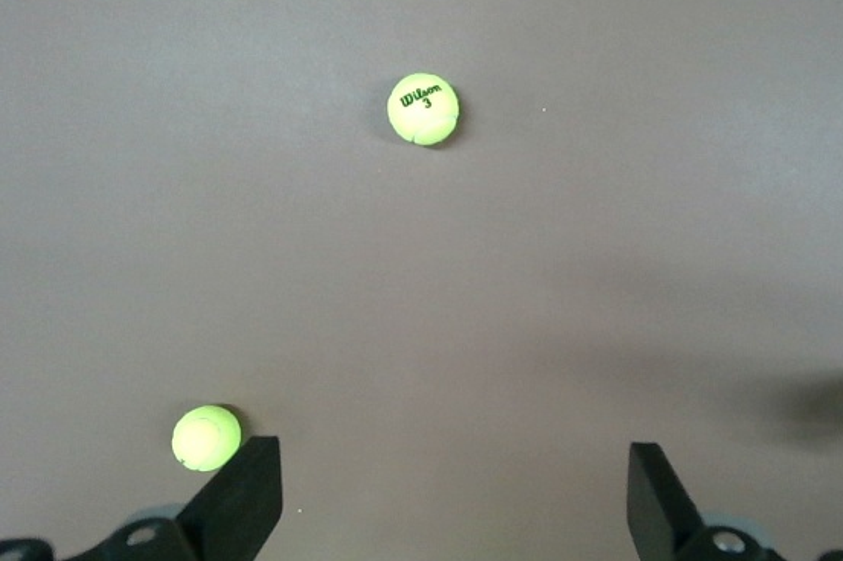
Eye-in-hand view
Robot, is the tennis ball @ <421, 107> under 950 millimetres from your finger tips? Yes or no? Yes
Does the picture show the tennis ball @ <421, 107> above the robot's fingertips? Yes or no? Yes
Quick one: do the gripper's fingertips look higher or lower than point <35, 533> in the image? Higher
